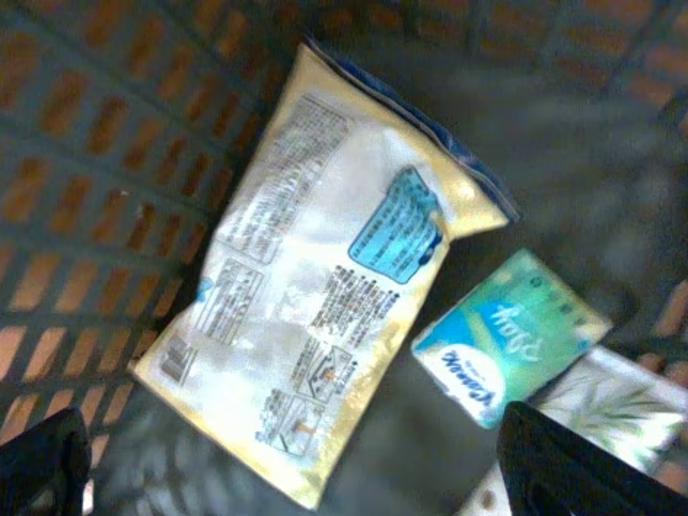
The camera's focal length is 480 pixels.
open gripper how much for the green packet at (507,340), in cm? Approx. 5.3 cm
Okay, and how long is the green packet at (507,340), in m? Approx. 0.076 m
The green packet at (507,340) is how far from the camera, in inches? Approx. 8.9 in
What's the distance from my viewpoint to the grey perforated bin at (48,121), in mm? Approx. 177 mm
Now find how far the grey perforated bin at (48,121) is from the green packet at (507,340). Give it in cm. Approx. 22.0 cm
